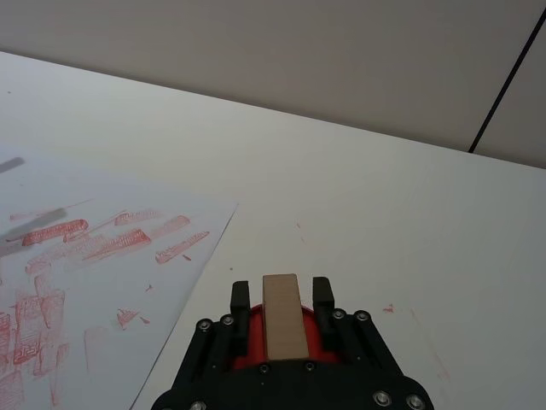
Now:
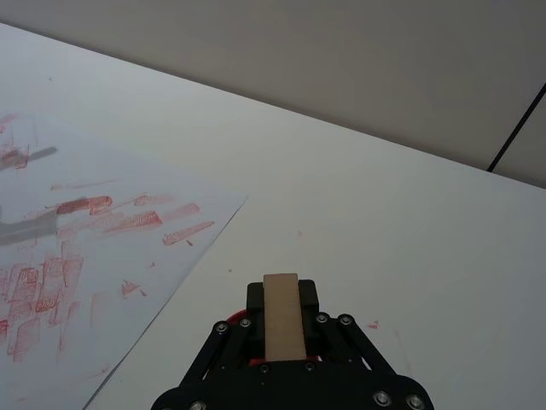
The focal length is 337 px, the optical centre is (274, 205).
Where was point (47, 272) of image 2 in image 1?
[21, 314]
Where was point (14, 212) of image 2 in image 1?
out of view
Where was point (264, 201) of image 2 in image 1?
[259, 203]
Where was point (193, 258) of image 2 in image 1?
[193, 274]
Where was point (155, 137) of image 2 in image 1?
[128, 149]
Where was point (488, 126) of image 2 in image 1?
[465, 106]
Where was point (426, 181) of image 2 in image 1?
[416, 166]
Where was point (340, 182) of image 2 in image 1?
[333, 175]
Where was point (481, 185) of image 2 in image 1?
[469, 164]
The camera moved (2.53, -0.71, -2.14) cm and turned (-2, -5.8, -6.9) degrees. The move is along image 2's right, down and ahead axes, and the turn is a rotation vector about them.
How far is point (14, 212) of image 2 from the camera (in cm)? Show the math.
In image 1: out of view, so can't triangulate
Estimated depth ≈ 26.7 cm
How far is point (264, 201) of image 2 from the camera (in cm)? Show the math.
In image 1: (259, 203)
Lens distortion: small
Corrected for the turn = (259, 203) rotated by (2, 5.8, 6.9) degrees = (294, 192)
Disparity in x = 294 - 264 = 30 px
Pixels from centre = 294 - 274 = 20 px
Depth = (focal length · move right - pixels from centre · move ahead) / disparity = (337 · 2.53 - 20 · (-2.14)) / 30 = (852.61 - (-42.8)) / 30 = 895.41 / 30 = 29.8 cm
